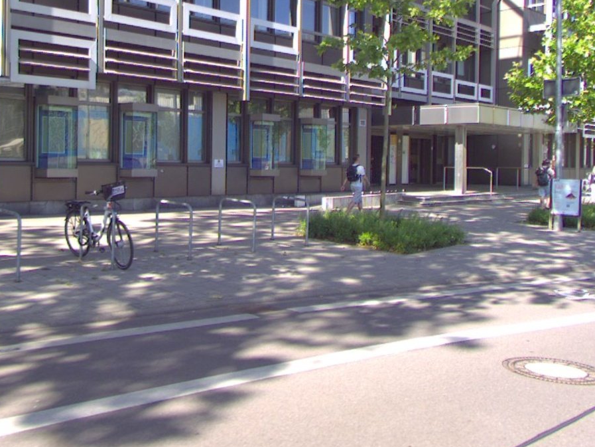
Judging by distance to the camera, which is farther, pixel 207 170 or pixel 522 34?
pixel 522 34

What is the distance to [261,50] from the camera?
2061 cm

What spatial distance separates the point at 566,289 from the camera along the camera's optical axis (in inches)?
382

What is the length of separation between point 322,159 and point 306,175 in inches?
34.7

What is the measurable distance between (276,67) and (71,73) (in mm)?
7591

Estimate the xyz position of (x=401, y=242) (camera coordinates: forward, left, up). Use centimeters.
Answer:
(1292, -187, -32)

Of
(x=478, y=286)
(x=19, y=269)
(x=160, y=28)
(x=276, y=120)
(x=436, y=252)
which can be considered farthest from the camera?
(x=276, y=120)

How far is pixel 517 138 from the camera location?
121 ft

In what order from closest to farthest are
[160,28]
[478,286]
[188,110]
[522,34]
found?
[478,286] → [160,28] → [188,110] → [522,34]

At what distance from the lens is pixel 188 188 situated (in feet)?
61.3

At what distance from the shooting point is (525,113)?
27915 millimetres

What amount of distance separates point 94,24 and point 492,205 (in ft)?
49.0

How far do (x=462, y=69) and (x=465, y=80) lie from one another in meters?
2.78

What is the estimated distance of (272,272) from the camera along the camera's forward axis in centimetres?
956

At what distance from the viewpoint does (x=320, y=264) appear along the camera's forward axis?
1051cm

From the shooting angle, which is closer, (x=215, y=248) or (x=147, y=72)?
(x=215, y=248)

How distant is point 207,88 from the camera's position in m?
19.2

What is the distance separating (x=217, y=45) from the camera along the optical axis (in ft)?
58.4

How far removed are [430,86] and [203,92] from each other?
674 inches

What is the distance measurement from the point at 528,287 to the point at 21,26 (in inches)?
462

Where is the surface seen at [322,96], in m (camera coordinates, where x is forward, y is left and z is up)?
(23.21, -0.84, 4.25)

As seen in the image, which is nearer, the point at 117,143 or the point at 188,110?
the point at 117,143

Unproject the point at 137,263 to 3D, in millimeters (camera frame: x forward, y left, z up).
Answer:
(9499, 2347, -571)
